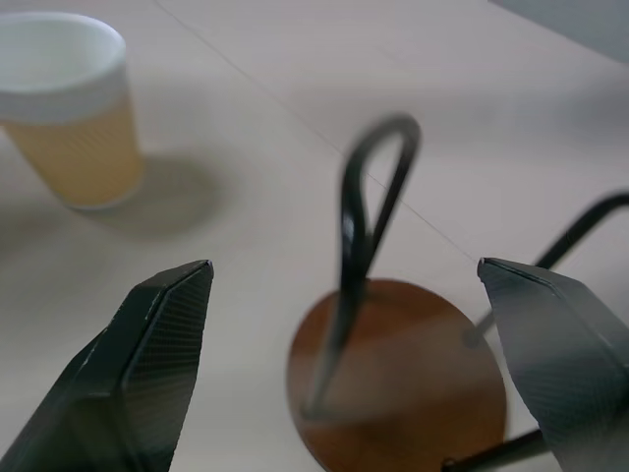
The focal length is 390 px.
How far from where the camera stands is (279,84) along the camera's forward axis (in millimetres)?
369

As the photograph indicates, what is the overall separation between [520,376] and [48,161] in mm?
243

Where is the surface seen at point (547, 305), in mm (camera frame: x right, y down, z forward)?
(46, 13, 74)

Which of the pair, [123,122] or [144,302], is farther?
[123,122]

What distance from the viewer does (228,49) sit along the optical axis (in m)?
0.400

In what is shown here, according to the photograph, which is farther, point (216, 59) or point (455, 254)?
point (216, 59)

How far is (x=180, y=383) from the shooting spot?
77 millimetres

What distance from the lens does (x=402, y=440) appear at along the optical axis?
0.178 meters

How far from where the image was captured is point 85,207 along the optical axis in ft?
0.812

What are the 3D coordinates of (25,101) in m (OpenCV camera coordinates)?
(-0.137, -0.065, 0.184)

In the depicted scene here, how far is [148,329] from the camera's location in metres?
0.065

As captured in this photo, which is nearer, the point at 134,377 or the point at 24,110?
the point at 134,377

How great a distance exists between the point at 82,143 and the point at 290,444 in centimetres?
18.6

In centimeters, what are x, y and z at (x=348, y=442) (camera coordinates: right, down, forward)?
(1.8, 9.4, 17.6)

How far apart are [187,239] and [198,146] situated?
0.091 meters

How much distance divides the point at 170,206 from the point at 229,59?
0.204 m

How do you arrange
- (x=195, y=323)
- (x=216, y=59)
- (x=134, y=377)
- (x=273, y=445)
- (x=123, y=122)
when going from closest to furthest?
(x=134, y=377) → (x=195, y=323) → (x=273, y=445) → (x=123, y=122) → (x=216, y=59)

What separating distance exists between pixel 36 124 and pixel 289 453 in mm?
201

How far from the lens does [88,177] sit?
0.227m

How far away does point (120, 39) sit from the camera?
215mm

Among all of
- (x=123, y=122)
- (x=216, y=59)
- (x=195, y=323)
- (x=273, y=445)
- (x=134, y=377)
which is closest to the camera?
(x=134, y=377)

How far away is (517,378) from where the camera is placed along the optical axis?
0.085 meters

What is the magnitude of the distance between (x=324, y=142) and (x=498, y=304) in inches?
9.64
